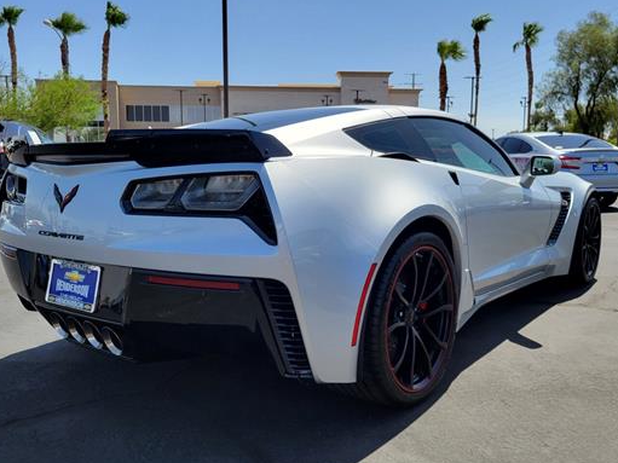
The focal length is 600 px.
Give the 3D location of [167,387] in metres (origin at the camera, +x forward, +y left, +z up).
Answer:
(2.86, 0.69, -0.76)

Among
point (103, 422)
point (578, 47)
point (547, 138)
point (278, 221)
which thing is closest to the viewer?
point (278, 221)

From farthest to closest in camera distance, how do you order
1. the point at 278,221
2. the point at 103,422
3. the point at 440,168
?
the point at 440,168 > the point at 103,422 > the point at 278,221

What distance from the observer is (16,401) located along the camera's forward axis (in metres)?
2.67

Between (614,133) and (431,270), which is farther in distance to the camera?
(614,133)

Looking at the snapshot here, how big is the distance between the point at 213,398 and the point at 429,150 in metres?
1.63

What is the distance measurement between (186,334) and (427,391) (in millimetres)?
1163

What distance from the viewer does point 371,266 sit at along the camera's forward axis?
224 centimetres

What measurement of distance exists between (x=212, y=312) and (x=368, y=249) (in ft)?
2.03

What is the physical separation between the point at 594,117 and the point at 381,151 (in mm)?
46530

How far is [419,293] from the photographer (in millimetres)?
2657

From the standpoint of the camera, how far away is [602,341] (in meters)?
3.62

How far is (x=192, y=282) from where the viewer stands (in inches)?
80.9

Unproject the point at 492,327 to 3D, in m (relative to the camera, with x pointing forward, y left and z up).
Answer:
(3.89, -1.19, -0.62)

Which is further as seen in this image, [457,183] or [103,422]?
[457,183]

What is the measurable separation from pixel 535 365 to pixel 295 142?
6.14ft

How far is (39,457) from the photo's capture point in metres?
2.17

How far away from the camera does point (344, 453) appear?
2234 millimetres

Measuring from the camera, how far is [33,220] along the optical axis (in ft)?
8.28

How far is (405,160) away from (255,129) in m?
0.74

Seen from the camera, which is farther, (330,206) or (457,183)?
(457,183)

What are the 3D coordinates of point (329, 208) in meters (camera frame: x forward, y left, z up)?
(2.18, -0.07, 0.08)

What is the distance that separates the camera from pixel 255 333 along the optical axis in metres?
2.09
